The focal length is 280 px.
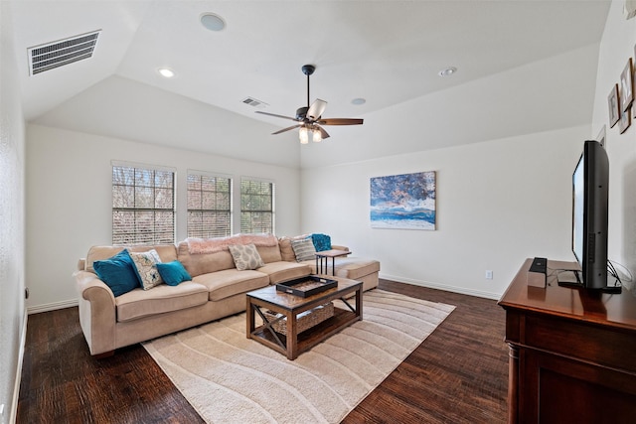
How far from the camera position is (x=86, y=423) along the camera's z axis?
1.69 m

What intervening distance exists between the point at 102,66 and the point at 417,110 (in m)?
3.98

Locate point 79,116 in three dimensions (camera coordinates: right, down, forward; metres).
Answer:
(-3.17, -1.27, 3.65)

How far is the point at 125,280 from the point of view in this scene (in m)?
2.74

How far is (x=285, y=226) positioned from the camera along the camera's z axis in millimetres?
6621

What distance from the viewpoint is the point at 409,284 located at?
16.3 feet

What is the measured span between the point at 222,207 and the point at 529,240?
5.13 metres

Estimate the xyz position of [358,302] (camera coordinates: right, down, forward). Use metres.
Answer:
(0.47, 1.07, 3.24)

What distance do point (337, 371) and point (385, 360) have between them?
1.52 feet

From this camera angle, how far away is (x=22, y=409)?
5.91ft

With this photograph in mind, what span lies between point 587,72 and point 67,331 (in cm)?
619

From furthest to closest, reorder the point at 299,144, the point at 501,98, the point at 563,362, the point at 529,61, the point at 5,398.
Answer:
1. the point at 299,144
2. the point at 501,98
3. the point at 529,61
4. the point at 5,398
5. the point at 563,362

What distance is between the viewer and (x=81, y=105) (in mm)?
3574

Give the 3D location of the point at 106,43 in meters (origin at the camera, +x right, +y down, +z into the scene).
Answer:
(-1.90, -1.52, 2.48)

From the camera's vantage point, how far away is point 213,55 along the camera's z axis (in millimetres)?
2887

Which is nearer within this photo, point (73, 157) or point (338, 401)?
point (338, 401)

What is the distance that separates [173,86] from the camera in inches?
146

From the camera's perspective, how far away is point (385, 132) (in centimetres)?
480

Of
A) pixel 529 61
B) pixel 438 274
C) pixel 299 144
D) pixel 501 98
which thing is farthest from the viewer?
pixel 299 144

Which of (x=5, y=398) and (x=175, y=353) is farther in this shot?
(x=175, y=353)

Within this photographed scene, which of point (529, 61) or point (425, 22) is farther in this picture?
point (529, 61)

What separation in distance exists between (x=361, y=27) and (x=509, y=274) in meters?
3.90

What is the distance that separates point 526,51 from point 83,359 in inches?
199
